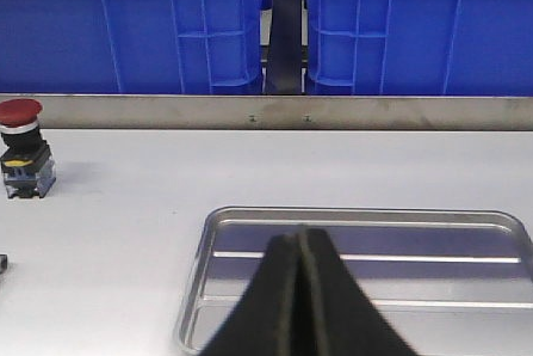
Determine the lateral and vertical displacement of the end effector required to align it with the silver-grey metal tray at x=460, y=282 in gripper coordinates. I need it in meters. 0.110 to the right / 0.169 down
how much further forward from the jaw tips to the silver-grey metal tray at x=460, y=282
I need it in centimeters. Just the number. 23.1
